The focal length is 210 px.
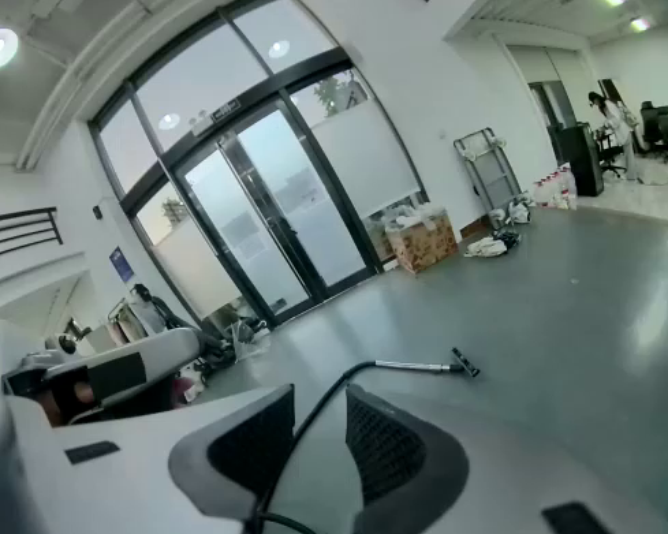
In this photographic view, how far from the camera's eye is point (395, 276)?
2.277m

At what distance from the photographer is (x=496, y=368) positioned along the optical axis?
80.6 cm

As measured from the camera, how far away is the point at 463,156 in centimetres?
195.0

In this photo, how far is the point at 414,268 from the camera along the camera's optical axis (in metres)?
2.098

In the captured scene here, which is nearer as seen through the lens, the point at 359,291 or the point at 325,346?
the point at 325,346

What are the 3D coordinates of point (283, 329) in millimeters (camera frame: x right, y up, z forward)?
(-608, -757, 2375)

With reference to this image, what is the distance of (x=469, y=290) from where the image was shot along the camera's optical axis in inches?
57.16

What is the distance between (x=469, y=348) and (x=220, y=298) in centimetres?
263.5

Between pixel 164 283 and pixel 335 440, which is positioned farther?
pixel 164 283

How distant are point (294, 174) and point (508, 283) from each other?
224.4 cm

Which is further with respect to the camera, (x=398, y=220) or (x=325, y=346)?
(x=398, y=220)

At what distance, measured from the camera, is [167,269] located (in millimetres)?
2269

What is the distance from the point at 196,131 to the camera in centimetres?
185.4

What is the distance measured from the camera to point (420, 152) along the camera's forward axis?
2131 mm

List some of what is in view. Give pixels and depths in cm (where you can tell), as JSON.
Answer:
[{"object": "hose", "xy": [323, 399], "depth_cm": 113.9}, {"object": "glass doors", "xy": [256, 206]}, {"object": "nozzle", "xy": [466, 368], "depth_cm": 84.2}, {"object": "cardboard box", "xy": [421, 245], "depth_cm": 204.7}, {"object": "wand", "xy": [411, 368], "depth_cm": 107.5}]

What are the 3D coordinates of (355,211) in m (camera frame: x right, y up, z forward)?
(0.249, 0.634, 2.316)

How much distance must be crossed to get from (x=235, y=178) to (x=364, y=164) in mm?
1451

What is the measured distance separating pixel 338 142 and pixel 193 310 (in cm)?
279.5
